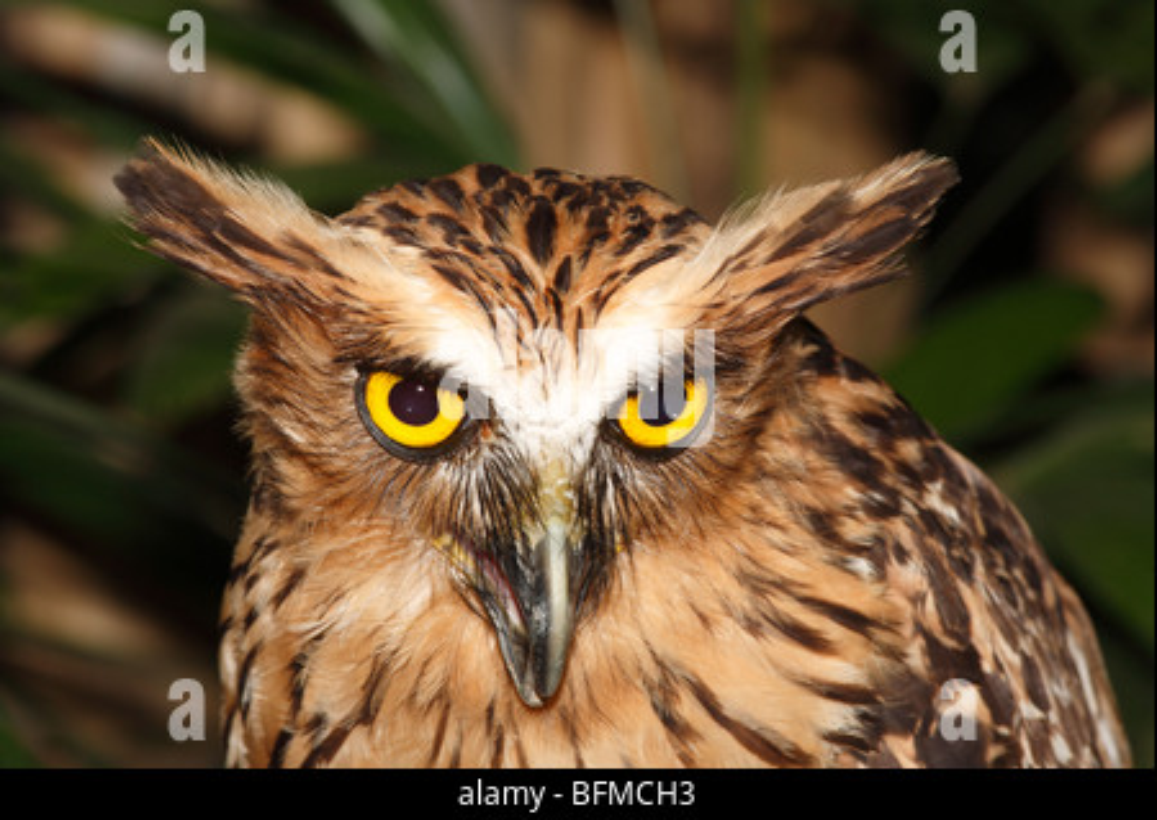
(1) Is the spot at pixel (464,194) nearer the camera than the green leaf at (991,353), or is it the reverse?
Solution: The spot at pixel (464,194).
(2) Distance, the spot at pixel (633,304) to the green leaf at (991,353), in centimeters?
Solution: 26.9 cm.
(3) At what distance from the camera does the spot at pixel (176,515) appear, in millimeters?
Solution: 694 mm.
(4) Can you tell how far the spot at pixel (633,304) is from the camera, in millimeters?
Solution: 432 mm.
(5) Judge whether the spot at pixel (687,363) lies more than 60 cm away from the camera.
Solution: No.
